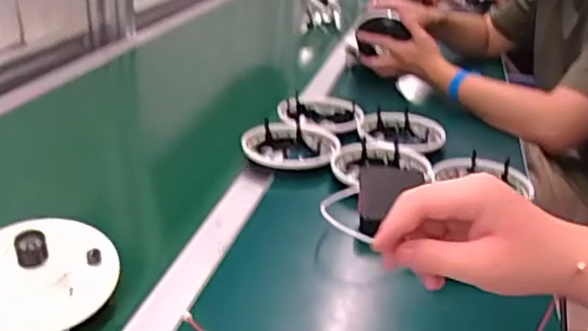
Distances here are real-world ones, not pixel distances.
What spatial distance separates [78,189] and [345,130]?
2.606ft

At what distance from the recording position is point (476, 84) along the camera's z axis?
41.42 inches

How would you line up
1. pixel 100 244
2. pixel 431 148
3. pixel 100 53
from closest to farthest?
pixel 100 244, pixel 431 148, pixel 100 53

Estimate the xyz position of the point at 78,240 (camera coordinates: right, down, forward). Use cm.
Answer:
(-18.4, 6.5, 61.3)

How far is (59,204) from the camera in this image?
153.9 cm

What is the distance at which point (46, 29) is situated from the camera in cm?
140.8

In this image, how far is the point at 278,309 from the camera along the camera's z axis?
0.630 metres

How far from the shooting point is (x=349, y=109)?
1.066 meters

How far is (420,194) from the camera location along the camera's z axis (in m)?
0.432

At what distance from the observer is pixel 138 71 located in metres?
1.426

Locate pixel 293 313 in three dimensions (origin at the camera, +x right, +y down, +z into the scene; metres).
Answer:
(0.002, 0.139, 0.628)

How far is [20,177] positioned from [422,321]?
44.06 inches

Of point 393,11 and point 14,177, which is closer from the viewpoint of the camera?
point 393,11

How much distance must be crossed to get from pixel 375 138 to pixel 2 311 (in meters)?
0.550

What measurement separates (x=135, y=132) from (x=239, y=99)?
0.242 m

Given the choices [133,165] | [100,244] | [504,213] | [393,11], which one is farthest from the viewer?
[133,165]

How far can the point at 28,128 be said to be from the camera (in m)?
1.417

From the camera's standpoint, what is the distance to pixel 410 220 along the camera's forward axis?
1.392 feet

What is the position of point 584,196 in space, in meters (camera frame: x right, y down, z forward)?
(0.534, 0.058, 1.136)

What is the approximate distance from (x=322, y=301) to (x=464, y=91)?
0.577 m

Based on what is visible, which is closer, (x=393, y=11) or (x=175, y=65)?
(x=393, y=11)

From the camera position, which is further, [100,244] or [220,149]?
[220,149]

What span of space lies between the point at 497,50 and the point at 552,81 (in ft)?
0.644
